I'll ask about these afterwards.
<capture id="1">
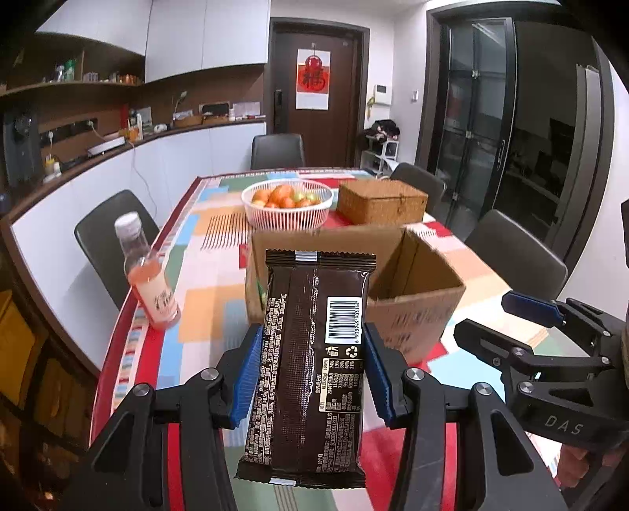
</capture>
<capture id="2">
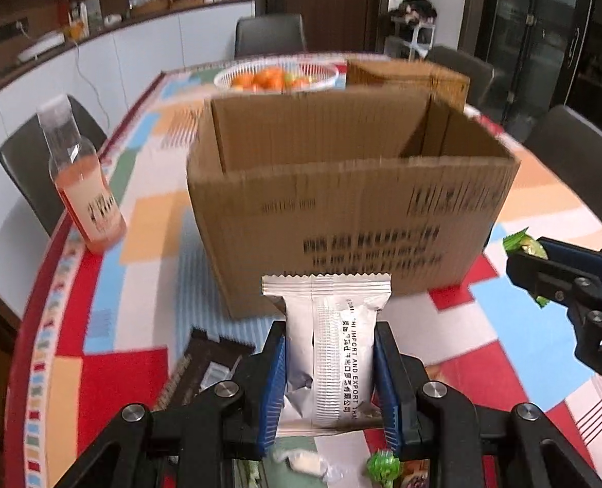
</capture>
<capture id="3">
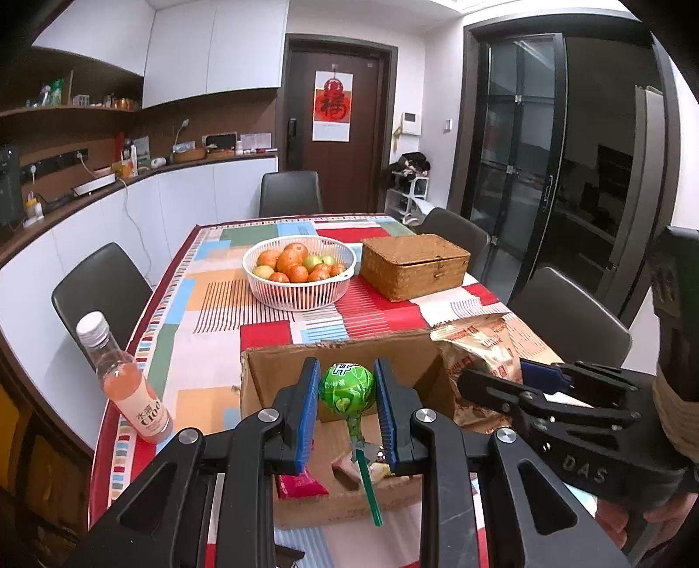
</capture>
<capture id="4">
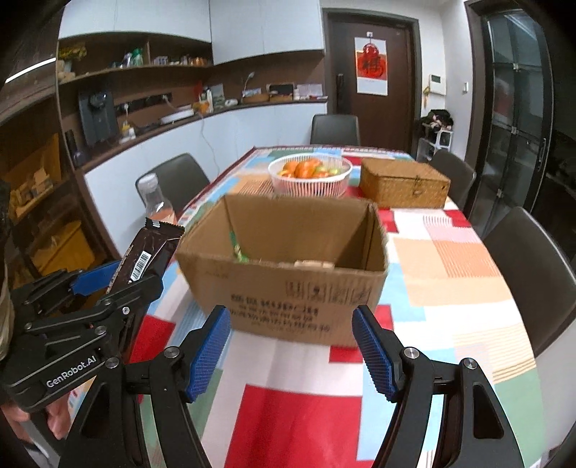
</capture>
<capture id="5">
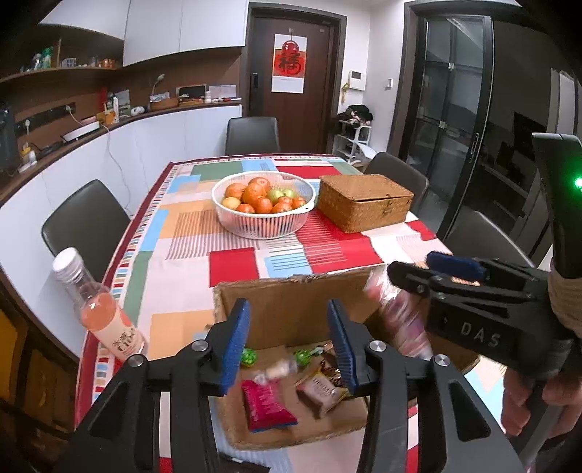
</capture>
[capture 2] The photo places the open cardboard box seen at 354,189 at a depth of 18.5 cm.
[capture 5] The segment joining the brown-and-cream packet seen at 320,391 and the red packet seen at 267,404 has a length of 6.6 cm.
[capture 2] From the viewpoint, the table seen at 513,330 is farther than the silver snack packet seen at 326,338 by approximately 14.6 cm.
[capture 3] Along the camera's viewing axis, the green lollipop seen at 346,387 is 10.6 cm out.
